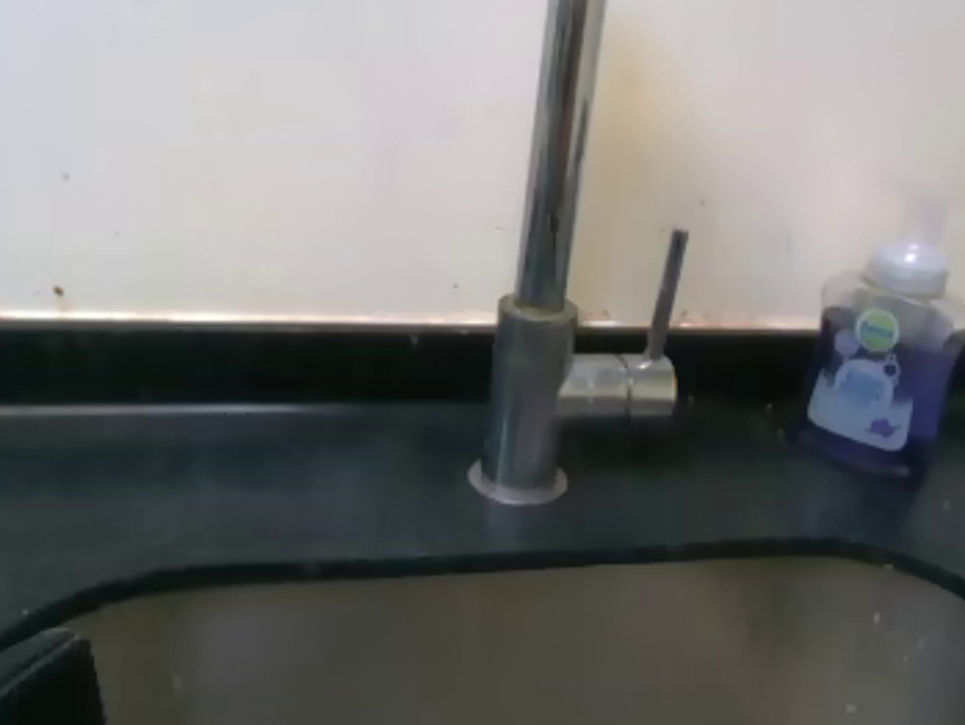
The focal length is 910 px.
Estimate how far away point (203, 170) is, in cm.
43.9
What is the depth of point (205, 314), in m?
0.467
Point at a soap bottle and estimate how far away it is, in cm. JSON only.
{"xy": [900, 325], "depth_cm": 47.8}
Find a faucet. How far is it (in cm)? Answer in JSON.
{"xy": [554, 386], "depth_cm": 41.8}
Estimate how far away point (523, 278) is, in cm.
40.9
